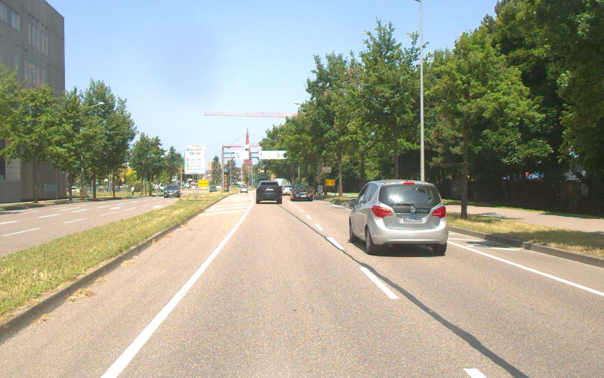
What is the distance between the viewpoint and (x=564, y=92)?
1454 cm

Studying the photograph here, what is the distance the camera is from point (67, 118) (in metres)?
59.5

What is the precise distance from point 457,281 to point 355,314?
3036 mm

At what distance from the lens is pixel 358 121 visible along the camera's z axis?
39.2 m

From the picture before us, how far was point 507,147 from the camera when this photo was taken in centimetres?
3003

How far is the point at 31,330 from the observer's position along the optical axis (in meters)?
6.03

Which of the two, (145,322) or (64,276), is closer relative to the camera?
(145,322)

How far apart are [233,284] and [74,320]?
289 cm

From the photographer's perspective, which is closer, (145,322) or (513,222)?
(145,322)

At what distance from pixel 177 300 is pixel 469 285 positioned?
4.38m

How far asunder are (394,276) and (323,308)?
9.97ft

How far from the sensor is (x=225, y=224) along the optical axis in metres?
21.7

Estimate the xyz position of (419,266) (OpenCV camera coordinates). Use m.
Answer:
(2.21, 1.40, 11.31)

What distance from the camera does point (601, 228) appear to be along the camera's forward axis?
17729 millimetres

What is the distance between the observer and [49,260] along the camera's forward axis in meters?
9.72

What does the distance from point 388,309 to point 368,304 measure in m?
0.38

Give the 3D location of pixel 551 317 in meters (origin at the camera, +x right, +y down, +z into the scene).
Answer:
(2.90, 1.42, 7.01)

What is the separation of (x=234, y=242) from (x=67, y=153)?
47.5m

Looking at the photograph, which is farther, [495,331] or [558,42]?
[558,42]

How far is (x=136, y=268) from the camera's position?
10.4m

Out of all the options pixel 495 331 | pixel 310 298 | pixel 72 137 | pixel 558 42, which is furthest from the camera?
pixel 72 137

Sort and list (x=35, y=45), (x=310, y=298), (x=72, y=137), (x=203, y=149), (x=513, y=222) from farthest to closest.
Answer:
(x=35, y=45)
(x=72, y=137)
(x=203, y=149)
(x=513, y=222)
(x=310, y=298)

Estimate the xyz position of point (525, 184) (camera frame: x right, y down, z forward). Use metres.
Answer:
(16.47, -0.28, 44.29)
